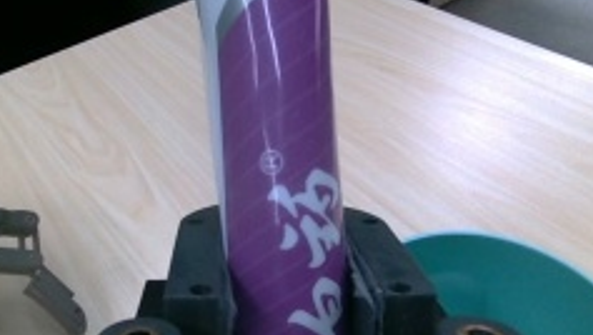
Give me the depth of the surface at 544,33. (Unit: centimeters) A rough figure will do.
195 cm
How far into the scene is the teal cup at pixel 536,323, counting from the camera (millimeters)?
199 mm
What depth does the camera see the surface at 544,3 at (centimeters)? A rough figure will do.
211 cm
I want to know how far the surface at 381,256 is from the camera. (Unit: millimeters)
87 mm
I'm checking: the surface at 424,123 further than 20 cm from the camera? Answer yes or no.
Yes
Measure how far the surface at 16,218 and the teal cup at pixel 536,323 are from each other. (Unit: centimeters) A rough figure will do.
25 cm
